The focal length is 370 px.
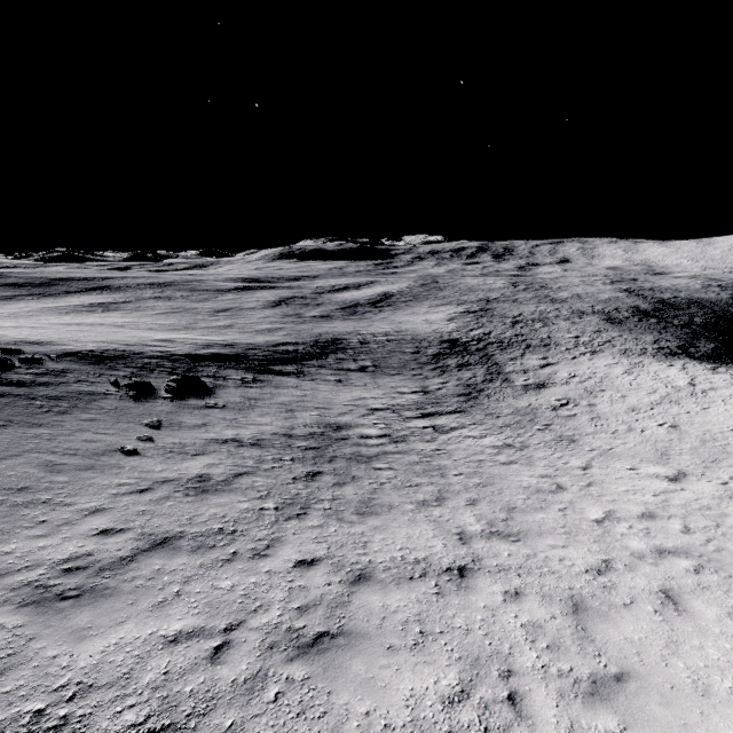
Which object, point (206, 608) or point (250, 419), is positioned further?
point (250, 419)

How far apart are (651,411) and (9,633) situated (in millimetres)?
27429

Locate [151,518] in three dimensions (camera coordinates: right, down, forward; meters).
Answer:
(-4.93, 3.48, 8.41)

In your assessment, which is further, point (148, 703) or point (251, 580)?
point (251, 580)

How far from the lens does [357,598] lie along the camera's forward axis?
6625 mm

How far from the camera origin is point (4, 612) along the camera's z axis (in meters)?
5.39

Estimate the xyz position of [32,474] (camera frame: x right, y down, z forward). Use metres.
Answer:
(-8.62, 2.79, 9.46)

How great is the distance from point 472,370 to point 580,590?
993 inches

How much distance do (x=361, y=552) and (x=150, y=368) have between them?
19.9 meters

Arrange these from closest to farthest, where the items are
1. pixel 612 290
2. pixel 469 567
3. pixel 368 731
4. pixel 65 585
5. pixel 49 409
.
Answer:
pixel 368 731 < pixel 65 585 < pixel 469 567 < pixel 49 409 < pixel 612 290

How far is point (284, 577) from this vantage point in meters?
6.94

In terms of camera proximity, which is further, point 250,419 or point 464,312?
point 464,312

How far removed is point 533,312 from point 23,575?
58.9 metres

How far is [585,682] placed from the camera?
17.6 ft

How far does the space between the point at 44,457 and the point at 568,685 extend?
13.3 m

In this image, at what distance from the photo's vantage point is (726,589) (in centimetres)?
768

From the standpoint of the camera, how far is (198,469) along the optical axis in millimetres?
11406

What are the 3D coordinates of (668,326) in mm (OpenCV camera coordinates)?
(37775, -4946, 45875)

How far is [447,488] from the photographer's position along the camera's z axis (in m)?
12.4

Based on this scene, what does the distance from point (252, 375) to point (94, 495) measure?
648 inches

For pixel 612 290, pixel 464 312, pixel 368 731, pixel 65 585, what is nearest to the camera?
pixel 368 731

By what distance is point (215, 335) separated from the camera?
124 feet

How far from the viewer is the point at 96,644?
200 inches
